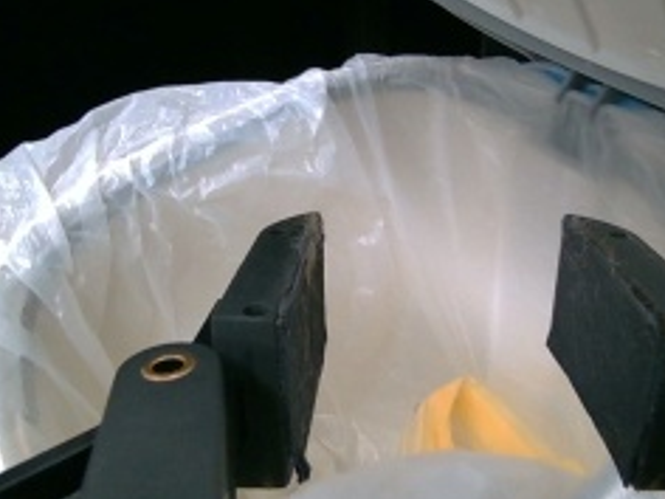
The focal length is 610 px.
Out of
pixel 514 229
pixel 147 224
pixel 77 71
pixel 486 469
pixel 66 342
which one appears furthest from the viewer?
pixel 77 71

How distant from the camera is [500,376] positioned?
289 millimetres

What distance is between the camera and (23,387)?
165 millimetres

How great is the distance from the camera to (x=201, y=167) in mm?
226

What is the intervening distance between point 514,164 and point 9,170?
0.585ft

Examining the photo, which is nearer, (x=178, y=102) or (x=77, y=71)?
(x=178, y=102)

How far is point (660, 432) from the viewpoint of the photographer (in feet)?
0.247

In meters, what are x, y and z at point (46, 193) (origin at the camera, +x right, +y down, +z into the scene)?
(-0.092, -0.018, 0.207)

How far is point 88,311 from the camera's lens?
210 millimetres

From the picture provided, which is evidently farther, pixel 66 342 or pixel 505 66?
pixel 505 66

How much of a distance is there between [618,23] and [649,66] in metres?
0.018

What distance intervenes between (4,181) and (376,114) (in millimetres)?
135

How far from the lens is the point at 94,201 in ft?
0.690

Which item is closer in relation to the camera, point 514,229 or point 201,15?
point 514,229

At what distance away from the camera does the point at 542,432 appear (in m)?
0.275

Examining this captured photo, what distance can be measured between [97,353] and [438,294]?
14.9 centimetres

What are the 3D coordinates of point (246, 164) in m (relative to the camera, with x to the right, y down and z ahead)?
(-0.031, -0.031, 0.232)

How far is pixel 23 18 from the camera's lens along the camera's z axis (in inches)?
29.60

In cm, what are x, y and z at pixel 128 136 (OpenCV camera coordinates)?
(-7.2, -4.0, 22.5)

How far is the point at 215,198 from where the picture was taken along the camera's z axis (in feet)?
0.761

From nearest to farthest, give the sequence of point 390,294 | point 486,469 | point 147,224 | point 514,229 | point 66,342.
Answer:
point 486,469, point 66,342, point 147,224, point 514,229, point 390,294

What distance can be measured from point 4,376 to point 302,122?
0.434 ft

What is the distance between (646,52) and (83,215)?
182mm
